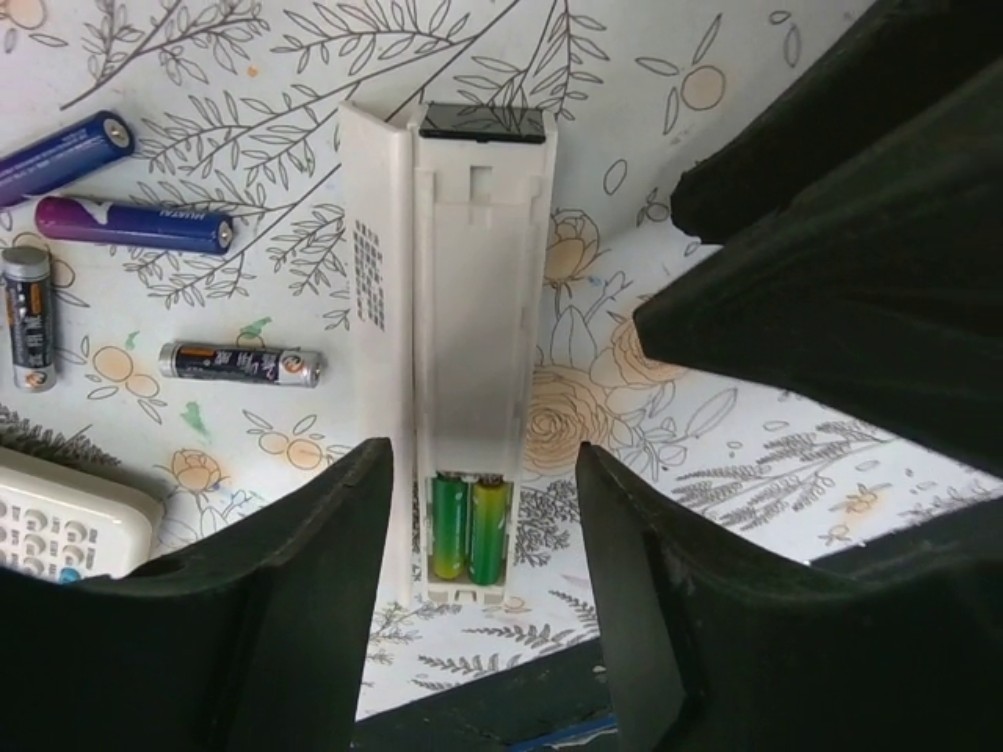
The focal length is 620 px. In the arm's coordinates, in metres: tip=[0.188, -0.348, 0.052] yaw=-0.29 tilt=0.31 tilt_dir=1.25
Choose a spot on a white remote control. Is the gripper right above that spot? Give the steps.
White remote control: at (74, 525)
Where the gripper would land: (483, 428)
Offset right in the picture ≈ -0.124 m
Offset up in the picture ≈ -0.042 m
Picture right, in the arm's axes = (cos(yaw), sin(yaw)) = (cos(-0.29), sin(-0.29)) = (0.958, -0.286)
Picture up, in the arm's axes = (-sin(yaw), cos(yaw)) = (0.286, 0.958)
Move = offset right × picture right + offset up × picture up = -0.124 × (0.958, -0.286) + (-0.042) × (0.286, 0.958) = (-0.131, -0.005) m
New position = tip + move = (0.188, -0.348) + (-0.131, -0.005) = (0.057, -0.353) m
Distance to move = √((-0.131)² + (-0.005)²) = 0.131 m
Lined up (within 0.02 m)? 0.131 ≥ 0.02, so no
